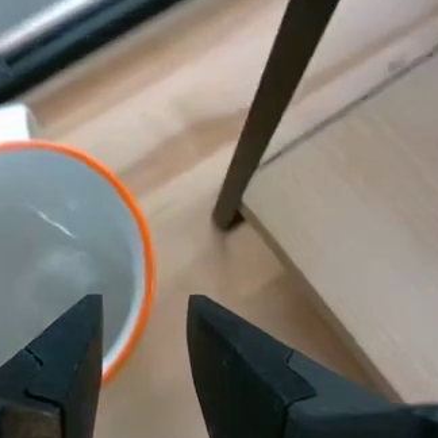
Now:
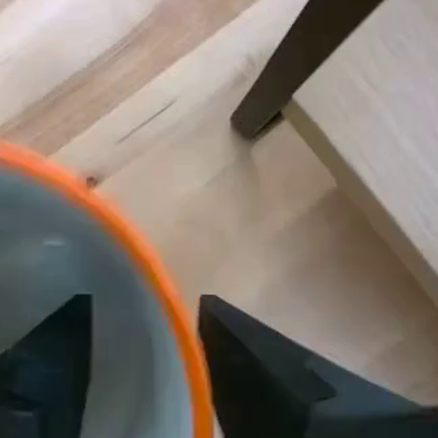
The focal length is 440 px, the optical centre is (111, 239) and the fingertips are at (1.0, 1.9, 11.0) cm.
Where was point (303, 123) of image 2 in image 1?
[251, 218]
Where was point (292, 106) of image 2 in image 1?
[243, 205]
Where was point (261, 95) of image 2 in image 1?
[226, 195]
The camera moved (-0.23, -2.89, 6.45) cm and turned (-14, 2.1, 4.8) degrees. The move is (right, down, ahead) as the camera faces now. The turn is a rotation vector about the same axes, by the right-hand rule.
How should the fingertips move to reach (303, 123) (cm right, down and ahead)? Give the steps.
Same point in image 1: (251, 218)
Lens distortion: small
Without the rotation = (251, 218) rotated by (14, -2.1, -4.8) degrees = (232, 96)
Disparity in x = 232 - 303 = -71 px
Pixels from centre = 232 - 111 = 121 px
Depth = (focal length × move right - pixels from centre × move ahead) / disparity = (440 × (-0.23) - 121 × 6.45) / (-71) = (-101.2 - 780.45) / (-71) = -881.65 / (-71) = 12.4 cm
Right of the camera = (x - centre x) × depth / focal length = (303 - 111) × 12.4 / 440 = 5.4 cm
Down from the camera = (y - centre y) × depth / focal length = (123 - 239) × 12.4 / 440 = -3.3 cm
From the fingertips = (right, down, depth) - fingertips = (5.4, -3.3, 12.4) - (1.0, 1.9, 11.0) = (4.4, -5.2, 1.4) cm
Would closing now pinch that exact spot? no
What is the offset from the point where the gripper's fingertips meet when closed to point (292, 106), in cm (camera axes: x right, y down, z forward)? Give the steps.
Same point in image 1: (243, 205)
Lens distortion: small
Without the rotation = (243, 205) rotated by (14, -2.1, -4.8) degrees = (224, 83)
Disparity in x = 224 - 292 = -68 px
Pixels from centre = 224 - 111 = 113 px
Depth = (focal length × move right - pixels from centre × move ahead) / disparity = (440 × (-0.23) - 113 × 6.45) / (-68) = (-101.2 - 728.85) / (-68) = -830.05 / (-68) = 12.2 cm
Right of the camera = (x - centre x) × depth / focal length = (292 - 111) × 12.2 / 440 = 5.0 cm
Down from the camera = (y - centre y) × depth / focal length = (106 - 239) × 12.2 / 440 = -3.7 cm
From the fingertips = (right, down, depth) - fingertips = (5.0, -3.7, 12.2) - (1.0, 1.9, 11.0) = (4.0, -5.6, 1.2) cm
Would closing now pinch that exact spot? no
